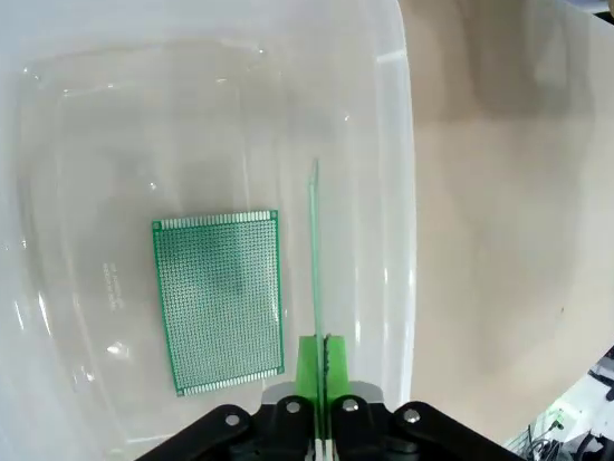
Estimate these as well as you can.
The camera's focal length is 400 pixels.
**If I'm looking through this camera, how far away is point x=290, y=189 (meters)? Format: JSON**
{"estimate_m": 0.262}

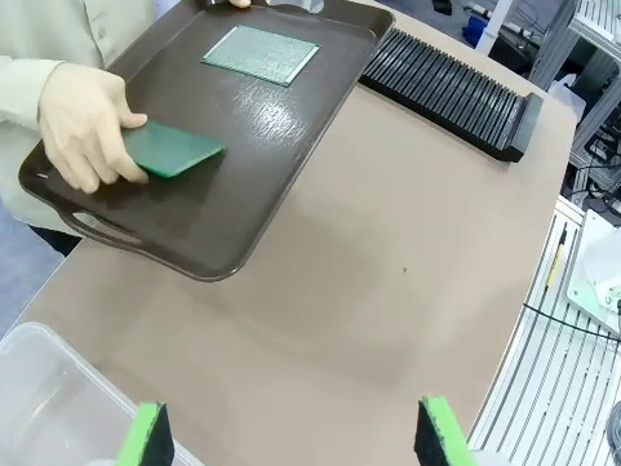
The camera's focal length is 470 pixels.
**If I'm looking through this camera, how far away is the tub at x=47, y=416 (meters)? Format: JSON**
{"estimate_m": 0.491}

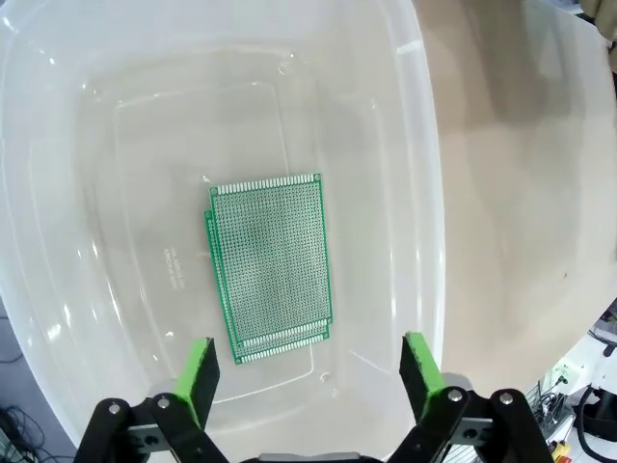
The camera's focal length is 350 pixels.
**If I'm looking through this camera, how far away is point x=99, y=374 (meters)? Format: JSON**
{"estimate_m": 0.214}

